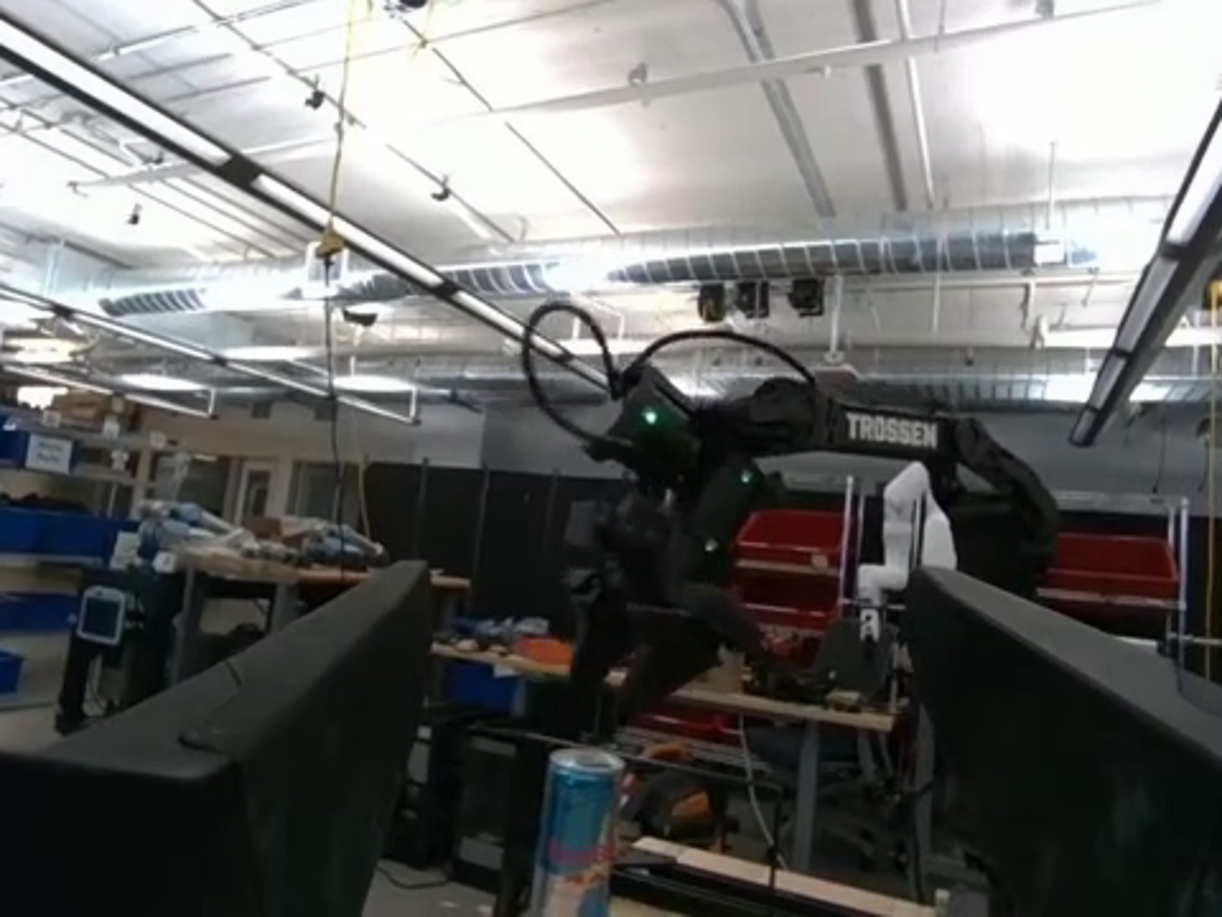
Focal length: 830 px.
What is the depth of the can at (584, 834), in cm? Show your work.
True size ~ 4.5 cm
Endpoints: (541, 830), (612, 837)
Size in pixels = sqrt((612 - 541)**2 + (837 - 830)**2) = 71 px
Depth = focal length * true size / size in pixels = 830 * 4.5 / 71 = 52.6 cm
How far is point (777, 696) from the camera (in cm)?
294.0
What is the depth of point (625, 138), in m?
3.441
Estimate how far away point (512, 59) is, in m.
3.058
